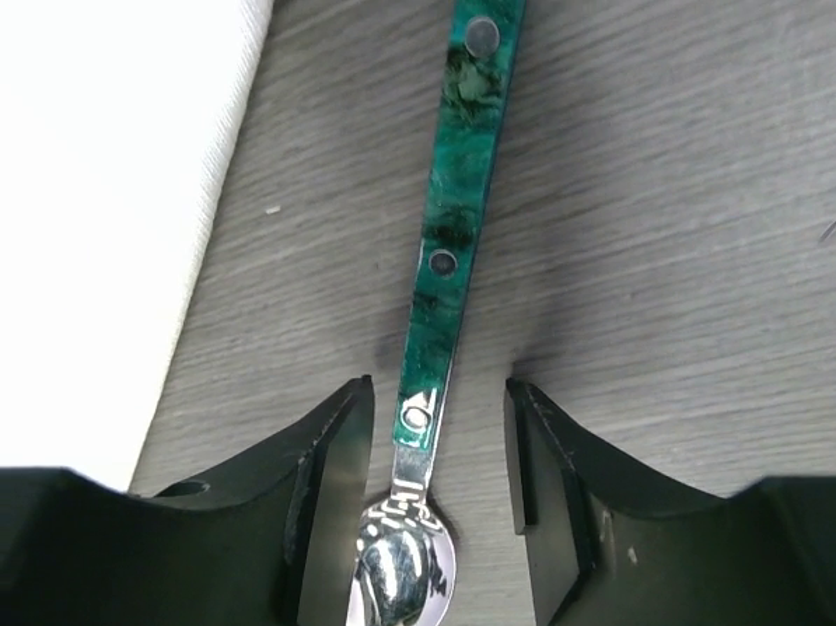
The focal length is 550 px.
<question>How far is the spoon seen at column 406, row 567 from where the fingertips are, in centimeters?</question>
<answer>6.6 centimetres</answer>
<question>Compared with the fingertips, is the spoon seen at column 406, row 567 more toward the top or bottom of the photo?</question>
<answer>bottom</answer>
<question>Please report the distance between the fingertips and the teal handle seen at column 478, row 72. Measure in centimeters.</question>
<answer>8.2 centimetres</answer>
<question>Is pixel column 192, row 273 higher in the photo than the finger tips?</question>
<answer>yes</answer>
